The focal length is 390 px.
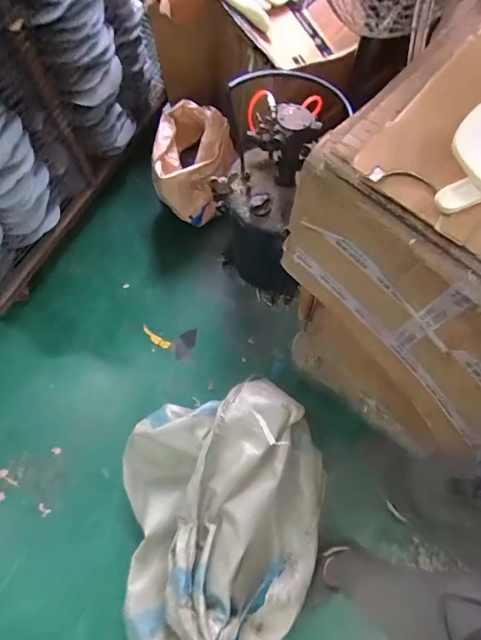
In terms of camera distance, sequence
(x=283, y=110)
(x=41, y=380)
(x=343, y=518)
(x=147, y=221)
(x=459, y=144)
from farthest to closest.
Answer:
(x=147, y=221) > (x=41, y=380) > (x=343, y=518) > (x=283, y=110) > (x=459, y=144)

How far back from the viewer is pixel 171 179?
4.575ft

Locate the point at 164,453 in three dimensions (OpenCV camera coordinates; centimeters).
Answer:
(-22.8, 40.0, 114.7)

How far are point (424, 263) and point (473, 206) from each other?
0.118m

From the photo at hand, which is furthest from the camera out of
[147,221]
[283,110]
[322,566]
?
[147,221]

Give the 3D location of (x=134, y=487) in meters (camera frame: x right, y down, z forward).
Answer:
(-0.316, 0.500, 1.143)

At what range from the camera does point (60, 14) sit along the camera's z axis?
3.684ft

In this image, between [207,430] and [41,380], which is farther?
[41,380]

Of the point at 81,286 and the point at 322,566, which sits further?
the point at 81,286

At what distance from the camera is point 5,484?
1.263 metres

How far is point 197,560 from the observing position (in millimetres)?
1013

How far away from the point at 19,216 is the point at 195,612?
1.281 m

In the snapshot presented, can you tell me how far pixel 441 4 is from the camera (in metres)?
0.883

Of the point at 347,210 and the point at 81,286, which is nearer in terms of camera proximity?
the point at 347,210

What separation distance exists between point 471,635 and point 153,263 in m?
1.397

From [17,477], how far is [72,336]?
50.3 centimetres

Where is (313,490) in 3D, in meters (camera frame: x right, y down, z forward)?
(0.216, 0.504, 1.134)

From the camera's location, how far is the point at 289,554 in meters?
1.078

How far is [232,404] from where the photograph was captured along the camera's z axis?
1.135 meters

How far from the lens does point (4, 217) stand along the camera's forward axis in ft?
4.090

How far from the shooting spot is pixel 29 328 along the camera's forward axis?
4.796 feet

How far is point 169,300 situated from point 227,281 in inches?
9.26

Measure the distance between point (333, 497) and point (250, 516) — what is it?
380 millimetres
